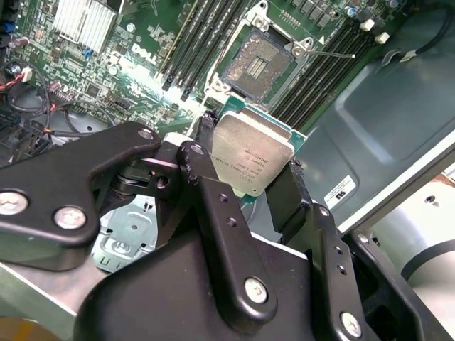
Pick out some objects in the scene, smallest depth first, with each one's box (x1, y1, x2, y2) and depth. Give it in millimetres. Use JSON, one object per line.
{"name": "silver heatsink", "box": [53, 0, 117, 53], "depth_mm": 253}
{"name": "black RAM slot", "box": [181, 0, 245, 101], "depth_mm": 257}
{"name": "black RAM slot", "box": [286, 34, 362, 122], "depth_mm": 271}
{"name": "CPU socket", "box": [221, 28, 294, 103], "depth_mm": 278}
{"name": "green motherboard", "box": [9, 0, 402, 135], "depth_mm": 281}
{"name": "black RAM slot", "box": [272, 21, 351, 119], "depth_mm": 307}
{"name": "black RAM slot", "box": [289, 44, 373, 127], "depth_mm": 312}

